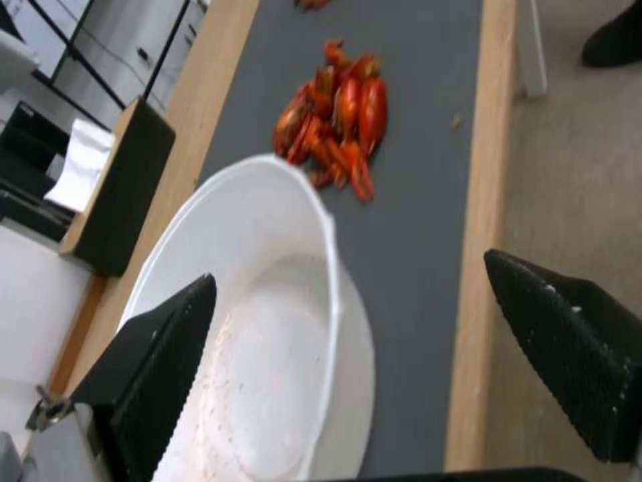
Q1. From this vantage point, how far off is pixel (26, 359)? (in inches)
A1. Approximately 20.5 inches.

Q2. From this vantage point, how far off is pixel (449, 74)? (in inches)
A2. Approximately 12.1 inches.

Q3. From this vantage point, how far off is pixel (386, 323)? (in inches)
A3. Approximately 10.3 inches.

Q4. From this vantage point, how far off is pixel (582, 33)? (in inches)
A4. Approximately 43.8 inches.

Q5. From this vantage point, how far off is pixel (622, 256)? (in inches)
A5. Approximately 32.1 inches.

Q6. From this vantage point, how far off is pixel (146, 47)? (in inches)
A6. Approximately 95.0 inches.

